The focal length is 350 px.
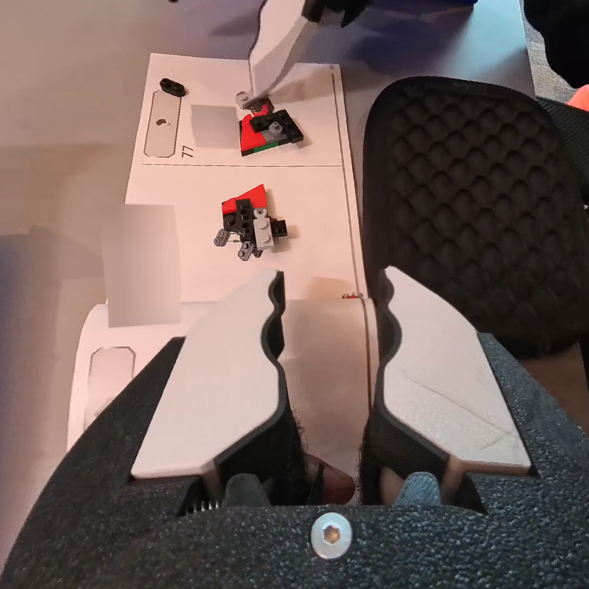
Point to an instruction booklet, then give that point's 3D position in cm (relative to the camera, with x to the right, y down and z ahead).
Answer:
(241,169), at (-2.9, -7.4, 20.8)

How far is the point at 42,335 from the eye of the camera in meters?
0.172

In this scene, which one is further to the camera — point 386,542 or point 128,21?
point 128,21

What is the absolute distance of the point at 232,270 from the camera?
0.599ft

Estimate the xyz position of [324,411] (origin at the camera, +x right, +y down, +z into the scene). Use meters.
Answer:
(0.015, 0.053, 0.155)

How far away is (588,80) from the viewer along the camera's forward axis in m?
0.241

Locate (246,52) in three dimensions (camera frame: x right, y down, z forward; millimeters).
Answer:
(-31, -170, 248)

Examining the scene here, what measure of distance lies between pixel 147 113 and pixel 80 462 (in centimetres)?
21.5

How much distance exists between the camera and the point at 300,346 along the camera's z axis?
16.5cm

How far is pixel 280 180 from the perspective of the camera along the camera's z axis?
20.5 centimetres

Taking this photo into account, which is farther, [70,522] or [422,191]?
[422,191]

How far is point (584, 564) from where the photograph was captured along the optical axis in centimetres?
4.5

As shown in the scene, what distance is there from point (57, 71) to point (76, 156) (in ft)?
0.237

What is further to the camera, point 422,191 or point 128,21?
point 128,21

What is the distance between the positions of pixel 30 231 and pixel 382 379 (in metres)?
0.197

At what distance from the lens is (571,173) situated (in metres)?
0.185

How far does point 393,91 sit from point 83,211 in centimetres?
19.2

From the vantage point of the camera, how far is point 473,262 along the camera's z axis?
6.50 inches

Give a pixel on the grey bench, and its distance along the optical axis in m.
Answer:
(32, 40), 0.247 m
